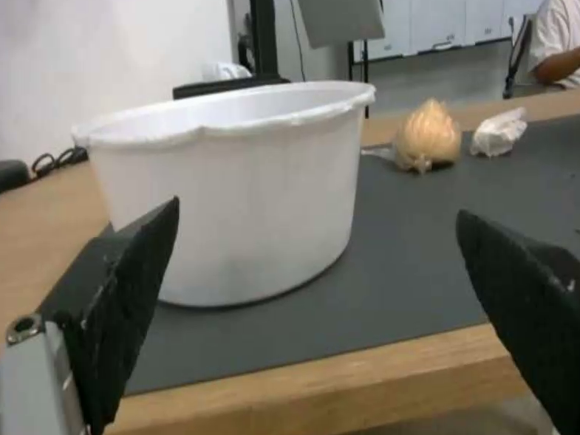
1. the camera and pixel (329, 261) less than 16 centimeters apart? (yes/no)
no
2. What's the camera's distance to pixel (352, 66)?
Estimated at 272.2 centimeters.
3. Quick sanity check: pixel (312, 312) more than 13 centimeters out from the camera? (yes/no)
yes
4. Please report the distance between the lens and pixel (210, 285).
Its depth is about 23.1 centimeters.
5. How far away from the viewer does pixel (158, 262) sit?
About 11.2 centimeters from the camera.
